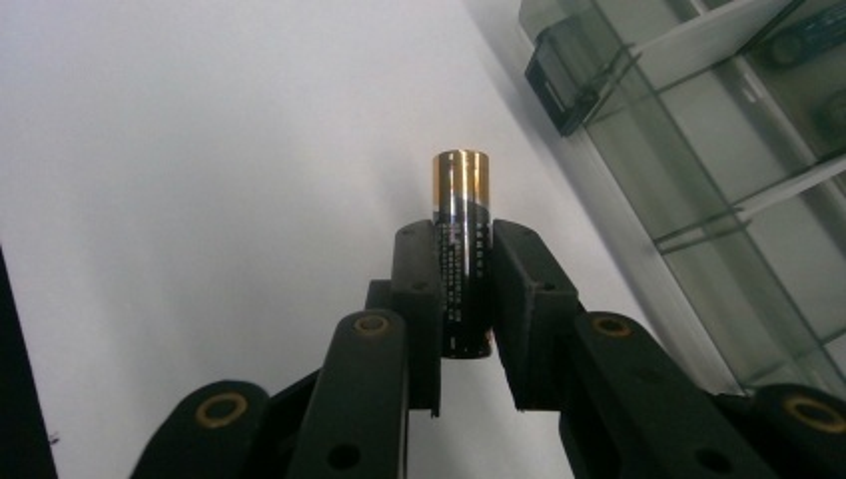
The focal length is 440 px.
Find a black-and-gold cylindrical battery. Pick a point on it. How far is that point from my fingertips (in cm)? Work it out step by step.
Where the fingertips would meet: at (456, 264), depth ≈ 11.2 cm
Black-and-gold cylindrical battery: at (461, 194), depth ≈ 9.1 cm
Forward = object depth - fingertip depth = 9.1 - 11.2 = -2.1 cm
Right of the fingertips ≈ -0.1 cm
Down from the fingertips ≈ -1.6 cm
Straight-line distance = √(forward² + right² + down²) = √((-2.1)² + (-0.1)² + (-1.6)²) = 2.6 cm
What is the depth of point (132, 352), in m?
0.14
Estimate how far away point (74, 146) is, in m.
0.16
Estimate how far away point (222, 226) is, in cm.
14.9
